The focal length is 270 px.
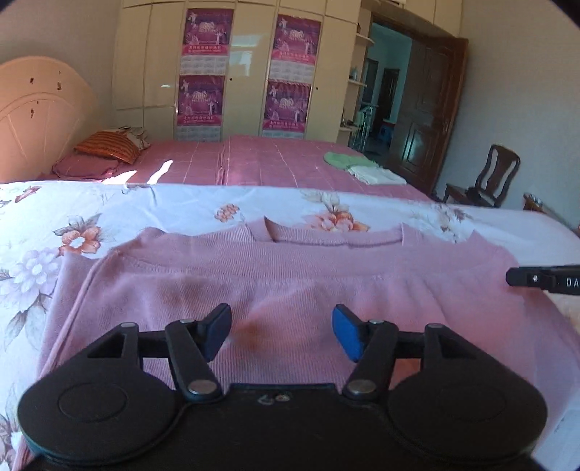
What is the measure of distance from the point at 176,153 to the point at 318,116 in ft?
4.56

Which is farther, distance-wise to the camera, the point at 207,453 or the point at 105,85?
the point at 105,85

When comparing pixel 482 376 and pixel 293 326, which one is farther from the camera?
pixel 293 326

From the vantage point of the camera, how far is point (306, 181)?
112.4 centimetres

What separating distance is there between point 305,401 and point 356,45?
9.594 feet

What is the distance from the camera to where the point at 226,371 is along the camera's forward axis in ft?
0.44

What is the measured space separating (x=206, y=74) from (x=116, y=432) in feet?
7.87

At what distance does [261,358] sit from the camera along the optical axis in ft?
0.46

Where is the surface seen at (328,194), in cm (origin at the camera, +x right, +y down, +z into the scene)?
(6.4, -7.2, 37.1)

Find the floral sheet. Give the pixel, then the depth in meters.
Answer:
[109,214], 0.265 meters

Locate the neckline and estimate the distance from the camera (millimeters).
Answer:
[337, 237], 286 millimeters

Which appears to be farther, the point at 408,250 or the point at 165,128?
the point at 165,128

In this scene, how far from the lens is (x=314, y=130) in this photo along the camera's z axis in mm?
2338

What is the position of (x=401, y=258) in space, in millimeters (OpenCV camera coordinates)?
(125, 13, 267)

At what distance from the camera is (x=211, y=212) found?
299mm

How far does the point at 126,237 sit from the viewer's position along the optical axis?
240 mm

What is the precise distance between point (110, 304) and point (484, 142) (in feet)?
9.67

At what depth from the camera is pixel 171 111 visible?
1951 millimetres

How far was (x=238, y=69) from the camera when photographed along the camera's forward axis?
6.168 feet
